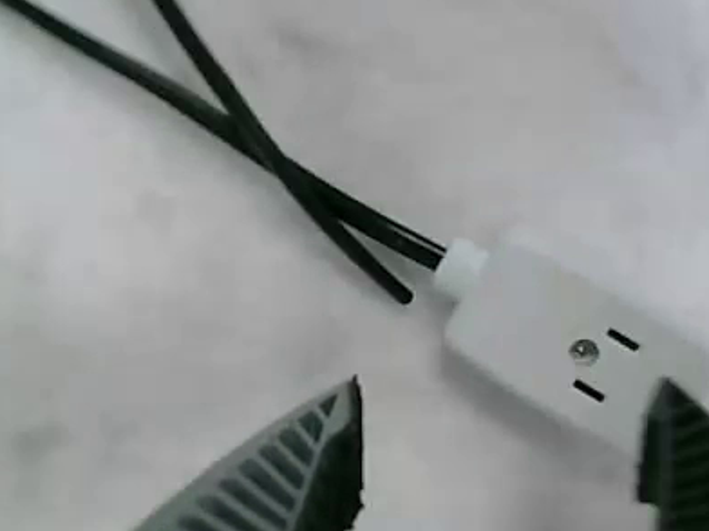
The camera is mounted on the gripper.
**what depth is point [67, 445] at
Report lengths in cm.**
Point [67, 445] lies at roughly 18.0 centimeters from the camera.

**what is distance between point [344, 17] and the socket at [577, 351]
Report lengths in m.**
As the crow flies, point [344, 17] to the socket at [577, 351] is 0.080 meters.

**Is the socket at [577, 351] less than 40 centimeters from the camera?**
Yes

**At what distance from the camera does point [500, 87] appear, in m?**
Along the camera's viewing axis, point [500, 87] is 0.149 meters out.

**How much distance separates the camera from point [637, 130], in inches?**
Along the camera's viewing axis, point [637, 130] is 6.0 inches out.

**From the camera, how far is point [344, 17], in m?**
The z-distance from the camera to point [344, 17] is 0.145 meters.

